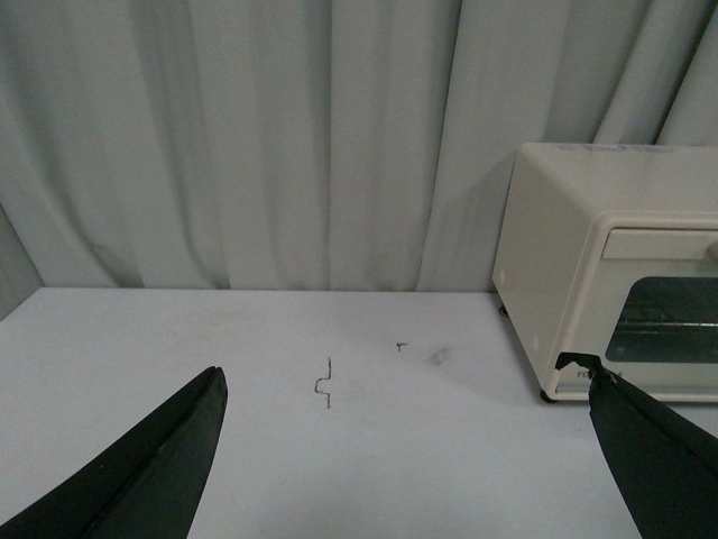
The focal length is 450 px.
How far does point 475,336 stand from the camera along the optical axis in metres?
0.516

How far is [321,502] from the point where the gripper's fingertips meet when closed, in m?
0.287

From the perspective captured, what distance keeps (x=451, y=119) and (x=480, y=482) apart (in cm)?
33.6

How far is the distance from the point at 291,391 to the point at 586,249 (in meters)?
0.292

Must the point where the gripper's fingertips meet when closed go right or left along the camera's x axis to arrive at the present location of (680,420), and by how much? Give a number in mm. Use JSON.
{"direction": "right", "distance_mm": 49}

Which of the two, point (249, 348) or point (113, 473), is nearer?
point (113, 473)

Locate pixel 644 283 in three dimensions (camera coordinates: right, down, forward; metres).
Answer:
(0.216, 0.006, 0.336)

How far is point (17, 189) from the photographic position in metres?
0.503

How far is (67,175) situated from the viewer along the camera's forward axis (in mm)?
500

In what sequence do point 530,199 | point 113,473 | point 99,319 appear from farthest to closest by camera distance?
point 99,319
point 530,199
point 113,473

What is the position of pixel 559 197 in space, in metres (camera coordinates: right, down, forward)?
(0.167, -0.066, 0.372)

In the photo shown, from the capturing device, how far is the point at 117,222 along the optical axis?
0.534 meters

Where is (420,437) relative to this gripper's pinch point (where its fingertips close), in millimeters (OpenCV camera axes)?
(46, 122, 295)

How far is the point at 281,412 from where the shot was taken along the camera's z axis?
1.371ft

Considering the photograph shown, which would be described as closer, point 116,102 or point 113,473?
point 113,473

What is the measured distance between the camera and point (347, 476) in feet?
1.185

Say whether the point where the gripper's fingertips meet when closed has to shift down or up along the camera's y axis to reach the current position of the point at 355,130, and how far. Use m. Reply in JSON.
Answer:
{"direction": "up", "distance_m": 0.170}

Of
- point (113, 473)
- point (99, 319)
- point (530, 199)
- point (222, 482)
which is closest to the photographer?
point (113, 473)

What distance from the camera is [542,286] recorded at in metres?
0.406

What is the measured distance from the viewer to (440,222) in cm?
52.1

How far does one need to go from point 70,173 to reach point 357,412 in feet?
1.354

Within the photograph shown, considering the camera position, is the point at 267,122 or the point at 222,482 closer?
the point at 222,482

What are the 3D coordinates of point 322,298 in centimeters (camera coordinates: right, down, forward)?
(-4.6, 2.8, 57.3)

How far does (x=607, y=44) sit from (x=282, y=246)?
1.317 ft

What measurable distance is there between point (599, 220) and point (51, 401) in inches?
19.85

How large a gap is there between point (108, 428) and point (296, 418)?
6.66 inches

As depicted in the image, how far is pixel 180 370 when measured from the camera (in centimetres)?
46.5
